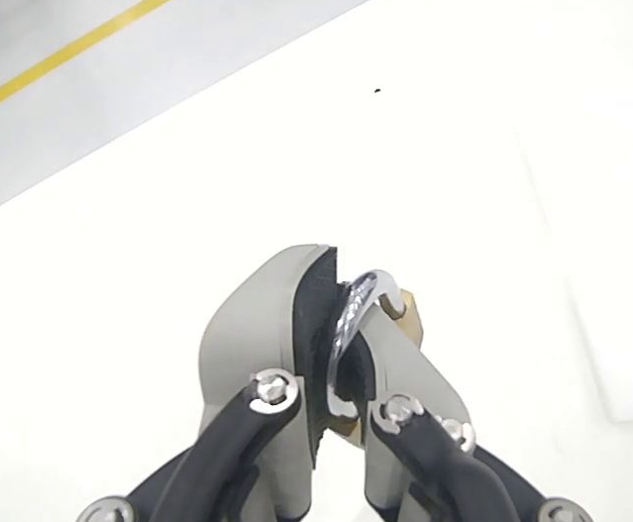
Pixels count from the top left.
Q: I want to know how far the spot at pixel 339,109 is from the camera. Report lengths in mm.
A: 339 mm
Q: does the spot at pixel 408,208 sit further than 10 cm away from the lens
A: Yes
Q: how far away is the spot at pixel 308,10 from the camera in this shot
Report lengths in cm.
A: 148.4 cm
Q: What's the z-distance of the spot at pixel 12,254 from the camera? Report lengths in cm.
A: 34.6 cm
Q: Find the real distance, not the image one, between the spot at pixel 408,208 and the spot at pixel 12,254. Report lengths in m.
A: 0.281 m
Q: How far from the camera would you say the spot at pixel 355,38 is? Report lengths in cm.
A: 36.9 cm
